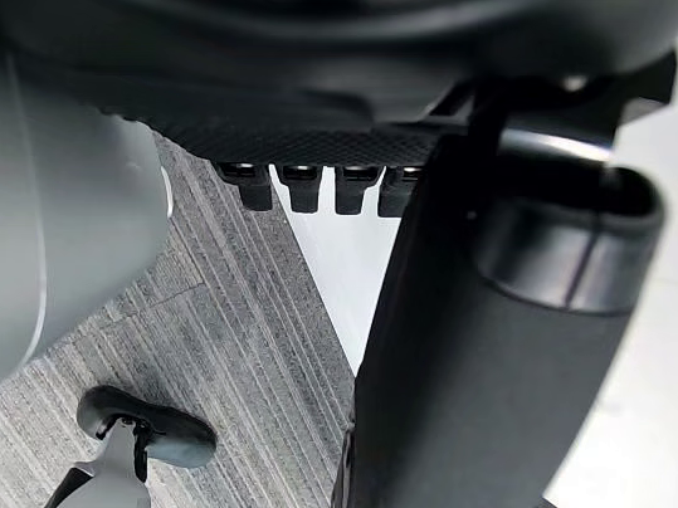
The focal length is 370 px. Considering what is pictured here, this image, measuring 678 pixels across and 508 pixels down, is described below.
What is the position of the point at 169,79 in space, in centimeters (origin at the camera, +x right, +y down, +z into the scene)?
(-2.3, -2.4, 5.3)

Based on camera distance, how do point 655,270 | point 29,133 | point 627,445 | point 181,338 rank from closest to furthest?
point 29,133, point 655,270, point 627,445, point 181,338

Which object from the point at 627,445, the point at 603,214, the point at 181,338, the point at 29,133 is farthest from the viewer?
the point at 181,338

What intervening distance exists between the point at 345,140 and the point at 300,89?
0.067 feet

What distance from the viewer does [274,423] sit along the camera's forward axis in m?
0.596

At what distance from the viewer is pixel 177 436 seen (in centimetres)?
52.5

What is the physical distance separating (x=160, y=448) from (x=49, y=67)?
1.940 feet

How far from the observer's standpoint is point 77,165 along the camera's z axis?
3.07 inches

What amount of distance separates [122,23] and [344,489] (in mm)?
77

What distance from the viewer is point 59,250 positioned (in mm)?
77

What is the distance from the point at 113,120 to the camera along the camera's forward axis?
8.7cm

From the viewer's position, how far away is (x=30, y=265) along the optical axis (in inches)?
2.76

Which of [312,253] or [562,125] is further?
[312,253]

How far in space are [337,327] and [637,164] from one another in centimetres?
50.7

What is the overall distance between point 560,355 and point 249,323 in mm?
566

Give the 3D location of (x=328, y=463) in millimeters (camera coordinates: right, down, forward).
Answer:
(-17, 365, 632)

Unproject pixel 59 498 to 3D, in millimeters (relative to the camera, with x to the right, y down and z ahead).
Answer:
(-246, 215, 313)

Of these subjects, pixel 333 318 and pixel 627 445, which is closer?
pixel 627 445

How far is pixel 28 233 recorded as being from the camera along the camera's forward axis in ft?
0.224

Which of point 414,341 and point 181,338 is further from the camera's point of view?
point 181,338

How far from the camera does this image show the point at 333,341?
0.623 meters

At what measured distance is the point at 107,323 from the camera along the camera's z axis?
509mm

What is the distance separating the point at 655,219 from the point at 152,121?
7.2 cm
